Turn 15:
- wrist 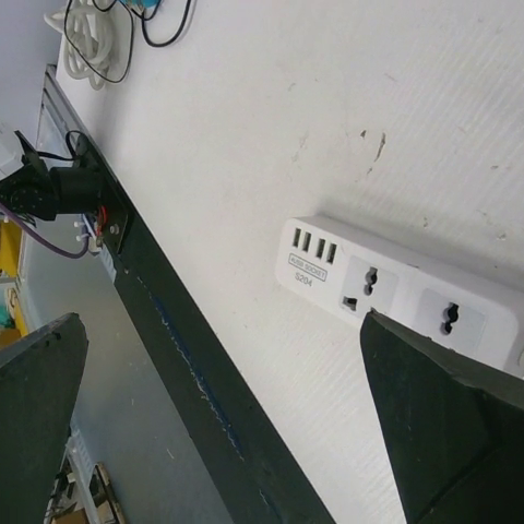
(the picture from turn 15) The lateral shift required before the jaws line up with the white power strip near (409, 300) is 97mm right.
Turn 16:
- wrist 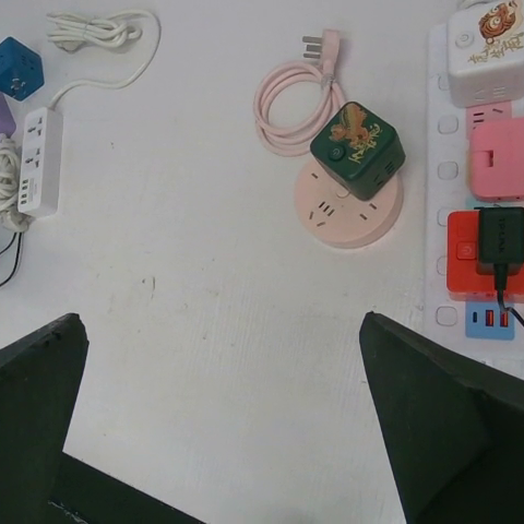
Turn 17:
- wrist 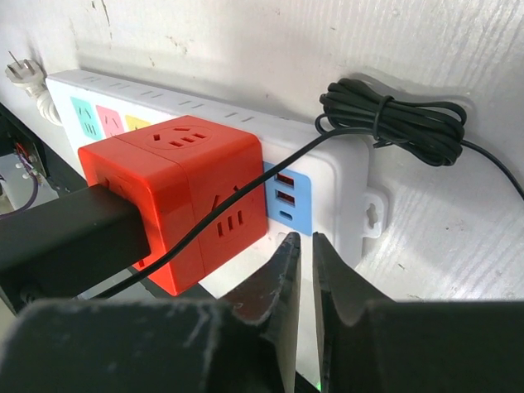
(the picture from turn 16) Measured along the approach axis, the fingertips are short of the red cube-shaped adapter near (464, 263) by 125mm.
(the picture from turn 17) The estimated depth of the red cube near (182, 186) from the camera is 141mm.
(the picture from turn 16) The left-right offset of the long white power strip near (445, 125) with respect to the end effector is 187mm right.
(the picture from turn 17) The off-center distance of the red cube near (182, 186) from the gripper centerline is 49mm left.
